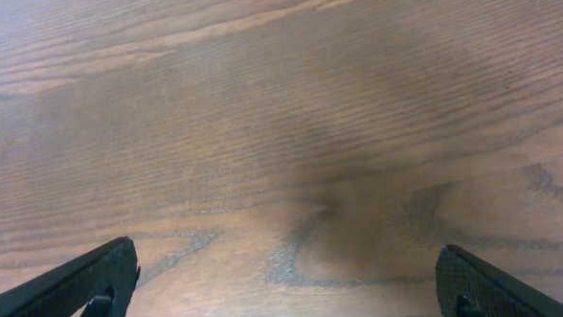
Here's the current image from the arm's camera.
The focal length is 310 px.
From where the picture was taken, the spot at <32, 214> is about 25.8 centimetres away.
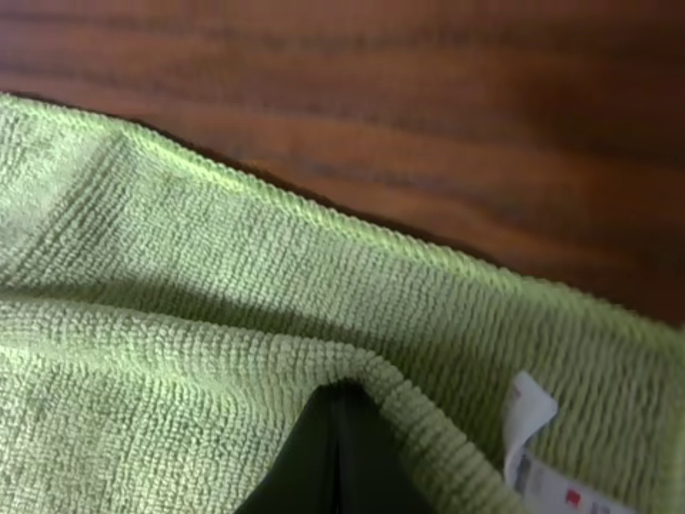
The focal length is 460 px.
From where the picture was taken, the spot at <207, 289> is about 10.9 centimetres away.
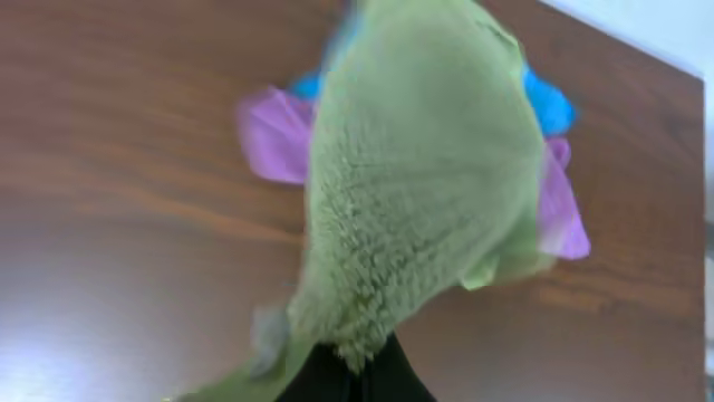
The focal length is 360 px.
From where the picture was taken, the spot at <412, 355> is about 32.5 centimetres away.
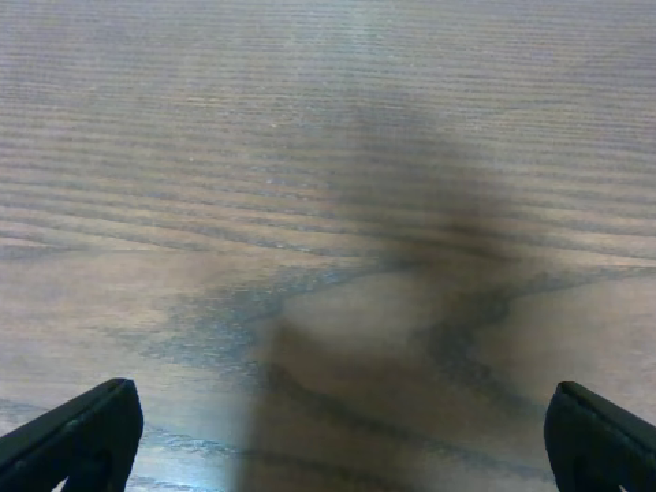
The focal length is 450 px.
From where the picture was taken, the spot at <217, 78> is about 22.2 centimetres away.
